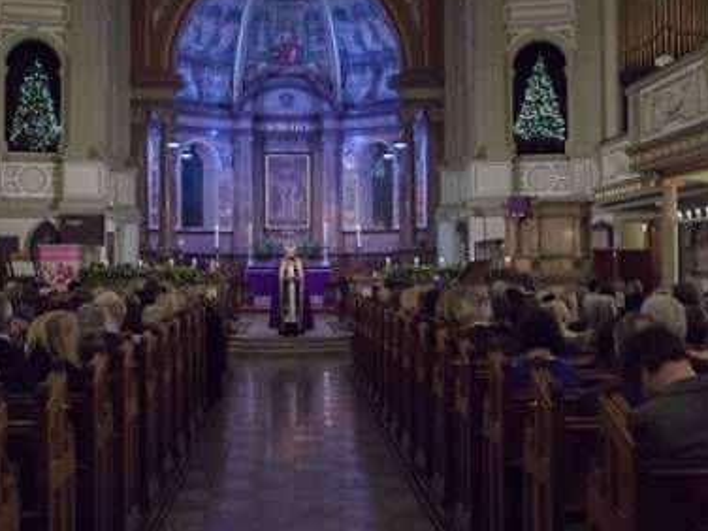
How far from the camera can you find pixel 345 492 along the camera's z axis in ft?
24.3

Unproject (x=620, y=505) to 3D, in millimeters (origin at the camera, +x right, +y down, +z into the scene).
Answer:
(871, 785, 3528)

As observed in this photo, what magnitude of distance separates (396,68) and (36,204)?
36.9 ft

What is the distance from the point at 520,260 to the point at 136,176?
9700mm

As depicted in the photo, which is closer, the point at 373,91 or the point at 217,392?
the point at 217,392

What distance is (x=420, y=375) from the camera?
27.7 feet

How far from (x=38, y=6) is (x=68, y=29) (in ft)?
2.21

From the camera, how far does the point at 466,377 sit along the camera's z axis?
6.19 m

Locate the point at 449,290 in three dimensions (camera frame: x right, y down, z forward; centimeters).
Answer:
(79, 21, 890)

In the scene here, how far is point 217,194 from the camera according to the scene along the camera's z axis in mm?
28400

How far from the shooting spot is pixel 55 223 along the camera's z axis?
19.3m

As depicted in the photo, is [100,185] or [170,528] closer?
[170,528]

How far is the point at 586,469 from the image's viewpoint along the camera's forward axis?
4.36 meters

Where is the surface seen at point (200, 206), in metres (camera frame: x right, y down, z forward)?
(-4.13, -1.60, 28.25)

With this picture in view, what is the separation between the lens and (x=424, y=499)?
7.22m

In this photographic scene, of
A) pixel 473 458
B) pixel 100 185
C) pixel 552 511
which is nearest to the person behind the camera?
pixel 552 511

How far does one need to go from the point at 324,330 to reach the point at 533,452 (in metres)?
15.5

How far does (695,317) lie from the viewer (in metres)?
5.67

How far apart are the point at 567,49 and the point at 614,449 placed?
17.4 metres

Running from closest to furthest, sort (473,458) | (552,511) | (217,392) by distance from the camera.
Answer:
(552,511) → (473,458) → (217,392)

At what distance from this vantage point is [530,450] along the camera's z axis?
479cm

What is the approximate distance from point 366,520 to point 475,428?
1.07 metres

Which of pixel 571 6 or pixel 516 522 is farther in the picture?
pixel 571 6
